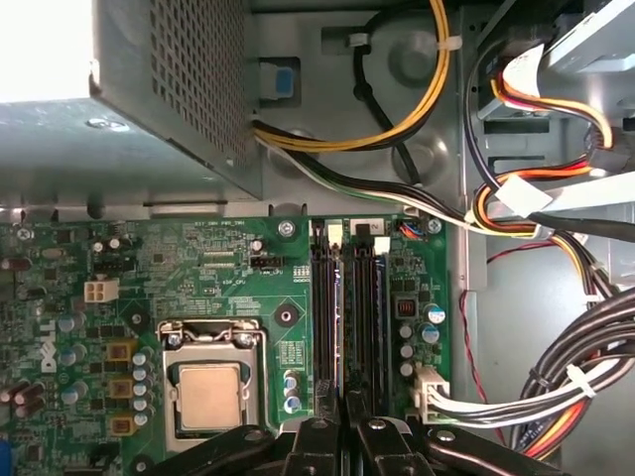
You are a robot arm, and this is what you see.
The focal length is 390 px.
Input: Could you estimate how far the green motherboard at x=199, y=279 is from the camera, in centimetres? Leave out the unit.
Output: 19.5
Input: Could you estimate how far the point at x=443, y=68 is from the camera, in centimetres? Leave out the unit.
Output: 14.9
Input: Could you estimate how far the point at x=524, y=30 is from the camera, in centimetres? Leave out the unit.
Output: 13.1
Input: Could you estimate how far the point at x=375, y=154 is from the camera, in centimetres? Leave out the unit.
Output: 20.2
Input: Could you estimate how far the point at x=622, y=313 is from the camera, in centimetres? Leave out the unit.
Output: 13.5
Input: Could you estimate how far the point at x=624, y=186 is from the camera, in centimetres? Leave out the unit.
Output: 9.4
